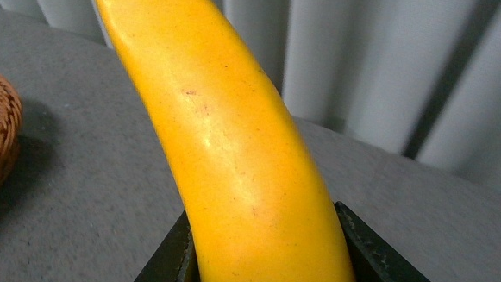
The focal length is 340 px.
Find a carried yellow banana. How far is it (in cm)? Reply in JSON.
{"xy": [278, 275], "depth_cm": 6.6}
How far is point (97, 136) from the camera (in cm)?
43.7
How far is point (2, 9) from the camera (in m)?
0.708
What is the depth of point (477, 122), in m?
0.329
